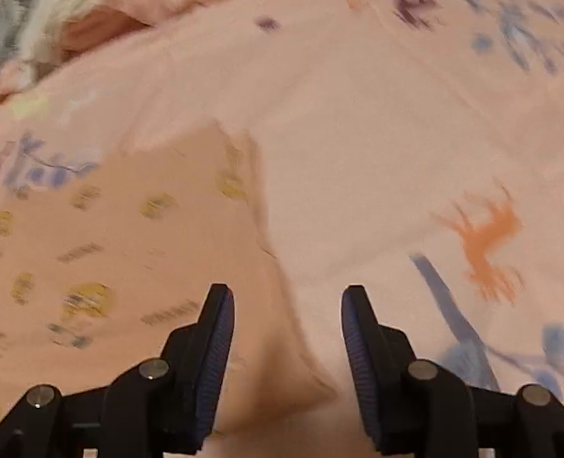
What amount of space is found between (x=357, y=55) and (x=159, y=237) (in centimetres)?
25.1

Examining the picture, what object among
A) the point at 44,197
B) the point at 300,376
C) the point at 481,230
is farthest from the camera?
the point at 44,197

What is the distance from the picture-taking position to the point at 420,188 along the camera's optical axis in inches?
9.34

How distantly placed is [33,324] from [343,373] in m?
0.212

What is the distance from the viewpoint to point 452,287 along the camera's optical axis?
193 mm

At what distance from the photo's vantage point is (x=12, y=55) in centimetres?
49.9

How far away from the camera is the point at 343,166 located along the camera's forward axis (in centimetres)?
26.3

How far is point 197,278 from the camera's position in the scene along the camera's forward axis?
8.94 inches

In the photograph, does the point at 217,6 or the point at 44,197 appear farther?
the point at 217,6

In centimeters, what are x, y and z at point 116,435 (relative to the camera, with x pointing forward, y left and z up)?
(6.0, 3.1, -3.9)

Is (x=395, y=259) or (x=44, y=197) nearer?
(x=395, y=259)

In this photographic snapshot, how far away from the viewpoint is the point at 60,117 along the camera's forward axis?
16.05 inches

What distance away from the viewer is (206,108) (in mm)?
339

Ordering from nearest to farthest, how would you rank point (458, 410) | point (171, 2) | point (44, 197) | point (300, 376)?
point (458, 410)
point (300, 376)
point (44, 197)
point (171, 2)

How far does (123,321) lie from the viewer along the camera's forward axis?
0.219 m

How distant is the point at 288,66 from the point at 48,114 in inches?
12.50

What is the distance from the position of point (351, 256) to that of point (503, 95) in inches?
7.99

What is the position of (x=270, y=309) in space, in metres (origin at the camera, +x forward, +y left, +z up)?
(0.206, 0.007, -0.043)

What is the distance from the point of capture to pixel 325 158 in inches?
10.66

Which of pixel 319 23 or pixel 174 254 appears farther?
pixel 319 23

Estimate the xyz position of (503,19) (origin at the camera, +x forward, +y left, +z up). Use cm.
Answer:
(34.8, -26.0, 24.1)

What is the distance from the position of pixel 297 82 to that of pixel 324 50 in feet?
0.194

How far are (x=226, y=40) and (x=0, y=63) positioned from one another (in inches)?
16.97
